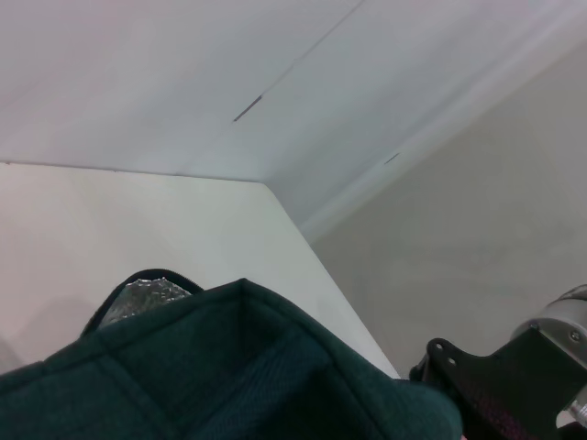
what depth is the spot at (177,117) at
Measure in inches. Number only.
21.6

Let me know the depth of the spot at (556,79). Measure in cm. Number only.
131.9

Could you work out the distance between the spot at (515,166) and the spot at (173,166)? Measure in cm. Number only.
100.2

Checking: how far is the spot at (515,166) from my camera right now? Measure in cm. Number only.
137.3

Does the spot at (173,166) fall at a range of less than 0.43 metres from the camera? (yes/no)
no

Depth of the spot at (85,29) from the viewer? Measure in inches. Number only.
14.8

